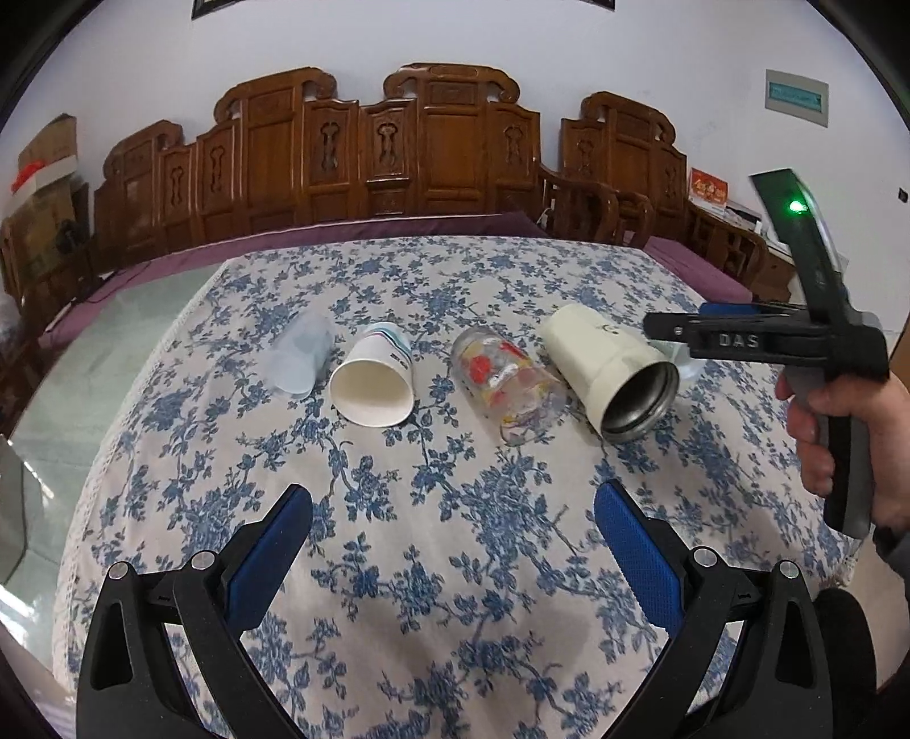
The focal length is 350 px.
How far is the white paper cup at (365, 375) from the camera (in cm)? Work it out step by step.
Actual span ~ 6.6 cm
Endpoints: (331, 377), (412, 373)
Span in the image = sqrt((412 - 331)**2 + (377 - 373)**2) = 81 px
Distance = focal length * actual span / span in the image = 350 * 6.6 / 81 = 28.5 cm
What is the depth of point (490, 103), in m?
1.01
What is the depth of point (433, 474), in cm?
26.6
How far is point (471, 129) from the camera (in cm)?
106.2
